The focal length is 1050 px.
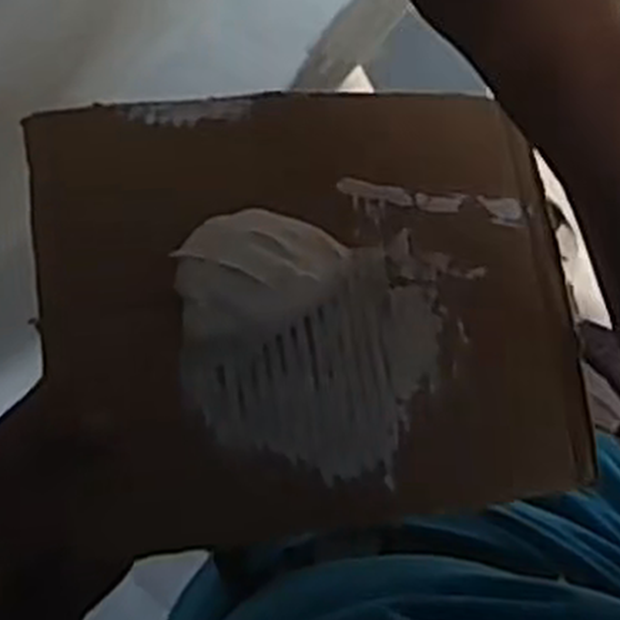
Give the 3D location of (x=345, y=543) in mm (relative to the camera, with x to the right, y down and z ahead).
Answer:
(16, 107, 505)

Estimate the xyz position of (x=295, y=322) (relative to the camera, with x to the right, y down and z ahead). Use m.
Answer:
(-0.006, 0.005, 0.451)

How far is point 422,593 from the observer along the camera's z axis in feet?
1.512

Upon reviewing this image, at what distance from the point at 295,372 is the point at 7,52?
7.78 inches

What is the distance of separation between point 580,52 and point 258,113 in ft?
0.580

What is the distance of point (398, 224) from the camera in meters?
0.479

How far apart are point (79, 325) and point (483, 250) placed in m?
0.189

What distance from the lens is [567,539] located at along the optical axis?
54.1 cm

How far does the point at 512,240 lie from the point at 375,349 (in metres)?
0.092

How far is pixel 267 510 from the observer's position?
1.433 ft

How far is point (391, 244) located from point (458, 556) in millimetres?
150

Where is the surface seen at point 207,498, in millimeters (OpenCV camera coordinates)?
(-42, 74, 433)

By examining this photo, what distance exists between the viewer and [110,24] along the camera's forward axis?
1.812 ft

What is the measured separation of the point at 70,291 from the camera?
43.7cm

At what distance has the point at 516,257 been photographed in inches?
19.53

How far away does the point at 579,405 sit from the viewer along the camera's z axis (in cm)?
48.9

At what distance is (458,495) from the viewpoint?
1.505 ft

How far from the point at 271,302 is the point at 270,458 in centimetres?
6.3
